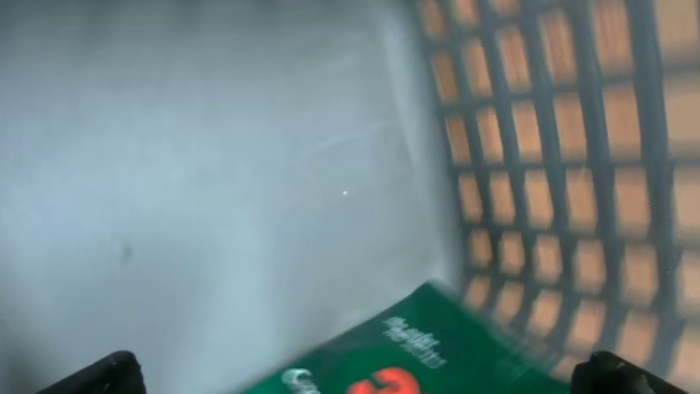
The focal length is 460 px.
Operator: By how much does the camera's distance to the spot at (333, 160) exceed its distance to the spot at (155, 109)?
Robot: 35 mm.
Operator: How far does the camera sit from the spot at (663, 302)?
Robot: 187 mm.
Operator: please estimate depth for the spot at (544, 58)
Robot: 196 mm.
